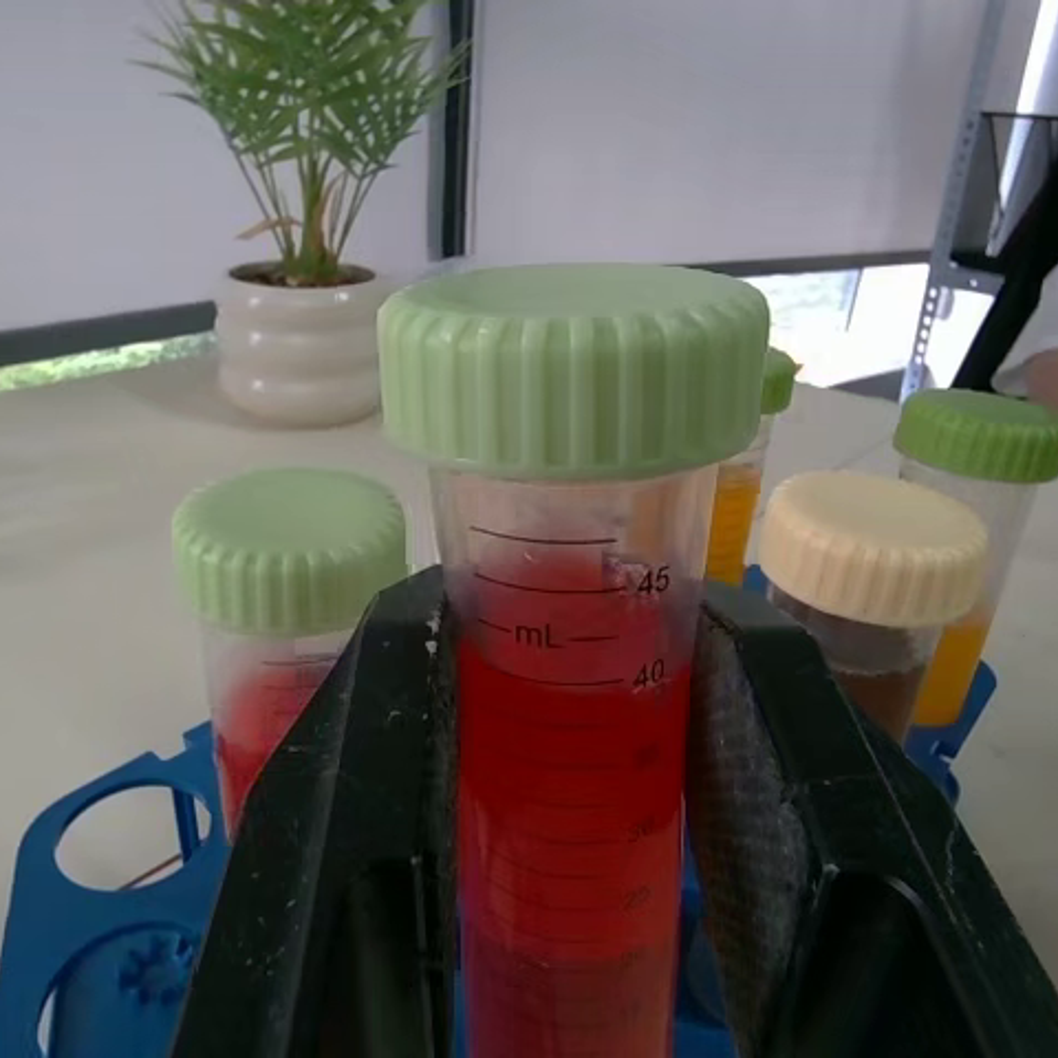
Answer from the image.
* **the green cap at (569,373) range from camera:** 0.06 meters
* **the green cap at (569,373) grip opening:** 0.03 meters
